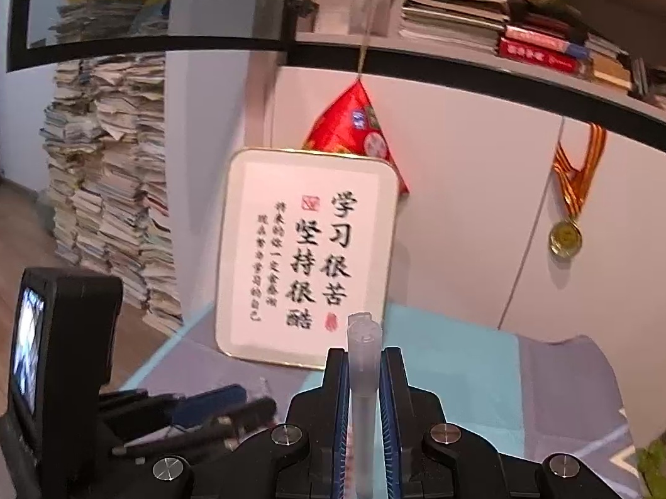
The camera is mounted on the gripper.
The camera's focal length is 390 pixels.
Operator: For my lab report, what is the width of the framed calligraphy sign at (x=307, y=222)? Give it in centimetres.
Robot: 19.2 cm
Operator: the depth at the frosted white pen at (x=363, y=330)? Give it in centimetres.
Robot: 12.8 cm
Operator: I'd like the distance from the camera to the framed calligraphy sign at (x=307, y=222). Give it in centimetres.
Robot: 42.0 cm
